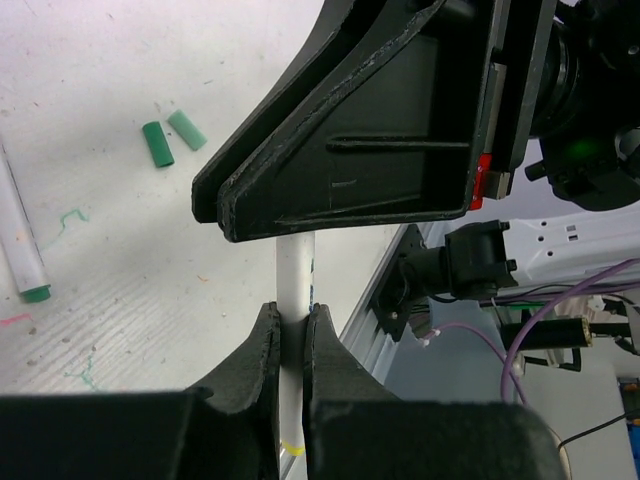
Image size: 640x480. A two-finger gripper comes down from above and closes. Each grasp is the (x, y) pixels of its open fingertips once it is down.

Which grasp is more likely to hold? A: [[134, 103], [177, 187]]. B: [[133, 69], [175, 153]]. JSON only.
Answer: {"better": "A", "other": "slips"}

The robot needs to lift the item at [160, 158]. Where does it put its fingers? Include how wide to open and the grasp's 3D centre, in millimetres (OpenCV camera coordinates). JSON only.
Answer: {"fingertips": [[135, 148], [174, 145]], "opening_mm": 31, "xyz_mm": [-120, -68, 273]}

